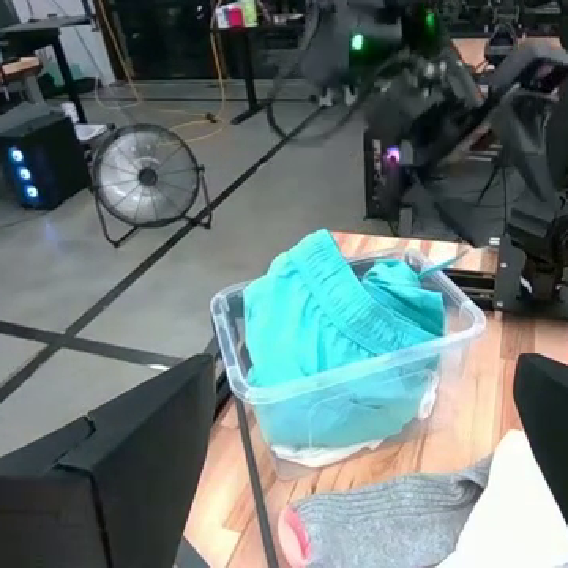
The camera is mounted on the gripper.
Input: If I flick the white cloth at x=515, y=535 sideways toward whichever left-or-right border of the image is farthest, does it go left or right?
Output: left
Input: If a printed copy of the photo were rotated by 180 degrees twice, where would the white cloth at x=515, y=535 be, right or left?
Output: right
